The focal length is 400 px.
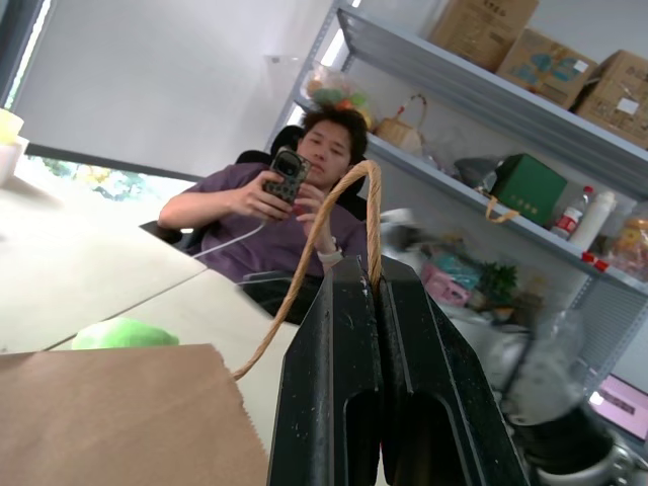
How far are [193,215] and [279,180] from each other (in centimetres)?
31.8

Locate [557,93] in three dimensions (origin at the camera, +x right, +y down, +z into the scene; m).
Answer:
(0.761, -0.488, 1.285)

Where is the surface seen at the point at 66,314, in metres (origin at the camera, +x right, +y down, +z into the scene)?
(-0.247, 0.069, 0.379)

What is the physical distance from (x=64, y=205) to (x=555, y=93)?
55.32 inches

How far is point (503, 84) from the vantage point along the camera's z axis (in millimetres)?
1261

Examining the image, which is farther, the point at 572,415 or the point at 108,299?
the point at 108,299

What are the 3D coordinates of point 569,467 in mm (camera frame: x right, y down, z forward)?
(184, 168, 295)

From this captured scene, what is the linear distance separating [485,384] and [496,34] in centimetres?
152.6

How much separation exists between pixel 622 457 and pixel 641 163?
1326 millimetres

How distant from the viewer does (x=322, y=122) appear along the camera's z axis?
1098mm

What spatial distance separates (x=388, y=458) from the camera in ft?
0.210

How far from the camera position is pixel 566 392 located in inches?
11.83

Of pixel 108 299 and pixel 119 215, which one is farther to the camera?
pixel 119 215

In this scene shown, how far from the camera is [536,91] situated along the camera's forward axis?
1.292 meters

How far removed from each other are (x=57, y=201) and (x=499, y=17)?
1.378 metres

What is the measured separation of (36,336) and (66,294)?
87mm

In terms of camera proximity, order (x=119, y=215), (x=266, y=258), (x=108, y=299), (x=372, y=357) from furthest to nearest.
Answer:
(x=266, y=258) → (x=119, y=215) → (x=108, y=299) → (x=372, y=357)

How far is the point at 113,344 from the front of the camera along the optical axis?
277 millimetres

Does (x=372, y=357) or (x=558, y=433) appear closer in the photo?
(x=372, y=357)

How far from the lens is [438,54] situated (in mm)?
1285

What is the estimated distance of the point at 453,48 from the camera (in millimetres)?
1321

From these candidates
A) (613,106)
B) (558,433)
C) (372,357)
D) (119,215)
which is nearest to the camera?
(372,357)

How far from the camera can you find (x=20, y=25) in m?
0.792
